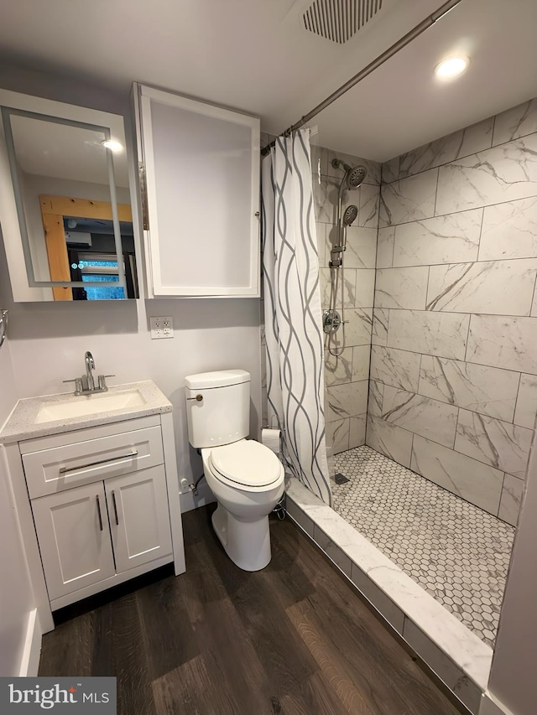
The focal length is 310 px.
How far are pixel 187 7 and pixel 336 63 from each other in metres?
0.63

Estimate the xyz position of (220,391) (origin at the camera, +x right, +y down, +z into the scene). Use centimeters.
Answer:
(-28, 19, 180)

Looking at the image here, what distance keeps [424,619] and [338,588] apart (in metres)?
0.41

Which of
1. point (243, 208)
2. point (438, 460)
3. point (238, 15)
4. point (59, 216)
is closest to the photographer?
point (238, 15)

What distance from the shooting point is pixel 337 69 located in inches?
54.1

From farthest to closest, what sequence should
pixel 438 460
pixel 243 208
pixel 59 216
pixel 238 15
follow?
1. pixel 438 460
2. pixel 243 208
3. pixel 59 216
4. pixel 238 15

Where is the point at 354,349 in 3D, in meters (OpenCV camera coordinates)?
(0.69, -0.06, 2.52)

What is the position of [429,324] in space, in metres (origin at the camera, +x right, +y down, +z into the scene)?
(1.10, -0.22, 2.14)

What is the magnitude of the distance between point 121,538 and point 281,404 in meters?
1.10

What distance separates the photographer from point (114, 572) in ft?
4.66

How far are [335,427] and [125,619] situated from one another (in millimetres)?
1744

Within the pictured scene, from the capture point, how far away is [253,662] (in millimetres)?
1215

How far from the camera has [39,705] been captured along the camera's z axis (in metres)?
0.94

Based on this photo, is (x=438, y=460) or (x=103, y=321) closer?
(x=103, y=321)

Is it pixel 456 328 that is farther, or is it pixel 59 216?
pixel 456 328

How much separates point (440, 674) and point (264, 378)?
5.23ft

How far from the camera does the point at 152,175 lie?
1.51 metres

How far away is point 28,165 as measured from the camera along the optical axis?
1356mm

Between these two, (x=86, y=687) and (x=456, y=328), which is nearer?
(x=86, y=687)

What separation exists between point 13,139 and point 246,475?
178cm

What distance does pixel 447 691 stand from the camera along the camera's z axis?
1.12 meters

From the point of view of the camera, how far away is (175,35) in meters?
1.16

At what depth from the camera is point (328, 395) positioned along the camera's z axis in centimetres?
245
